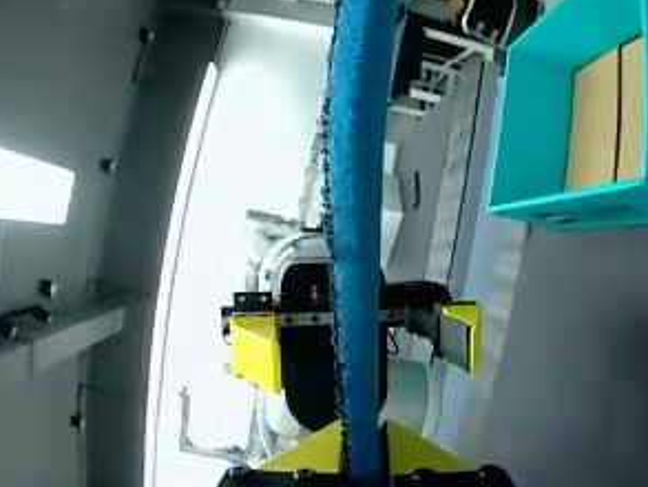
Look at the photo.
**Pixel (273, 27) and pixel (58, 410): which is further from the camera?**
pixel (273, 27)

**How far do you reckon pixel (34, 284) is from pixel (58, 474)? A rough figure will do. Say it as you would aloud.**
two hundred twenty-seven centimetres

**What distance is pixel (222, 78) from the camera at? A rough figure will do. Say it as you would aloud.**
four hundred eighty-nine centimetres

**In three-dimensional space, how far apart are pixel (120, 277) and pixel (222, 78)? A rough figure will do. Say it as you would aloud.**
two hundred forty-six centimetres

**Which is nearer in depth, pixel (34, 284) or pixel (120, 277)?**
pixel (34, 284)

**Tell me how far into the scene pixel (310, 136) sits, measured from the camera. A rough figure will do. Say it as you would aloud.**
four hundred eighty-nine centimetres

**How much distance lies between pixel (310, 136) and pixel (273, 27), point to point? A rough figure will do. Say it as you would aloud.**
one hundred thirty-eight centimetres

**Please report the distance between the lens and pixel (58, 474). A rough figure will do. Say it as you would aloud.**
four hundred three centimetres

